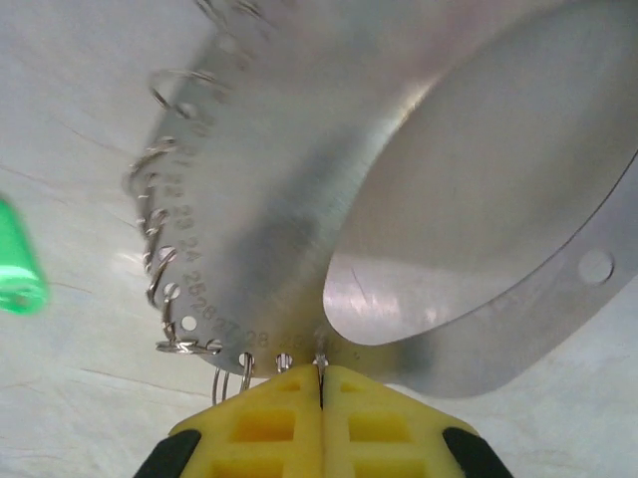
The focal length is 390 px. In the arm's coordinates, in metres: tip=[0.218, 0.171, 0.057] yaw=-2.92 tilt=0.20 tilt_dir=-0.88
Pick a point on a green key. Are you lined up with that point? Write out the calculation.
Green key: pixel (23, 286)
Where the gripper would land: (331, 300)
Gap right in the picture ≈ -0.119 m
Gap up in the picture ≈ 0.003 m
Picture right, in the arm's axes = (cos(yaw), sin(yaw)) = (cos(-2.92), sin(-2.92)) = (-0.976, -0.220)
Picture up, in the arm's axes = (-sin(yaw), cos(yaw)) = (0.220, -0.976)
Move = gap right * picture right + gap up * picture up = -0.119 * (-0.976, -0.220) + 0.003 * (0.220, -0.976) = (0.117, 0.023) m
New position = tip + move = (0.218, 0.171) + (0.117, 0.023) = (0.335, 0.194) m
Distance to move = sqrt(0.117^2 + 0.023^2) = 0.119 m
Lined up (within 0.02 m)? 0.119 >= 0.02, so no
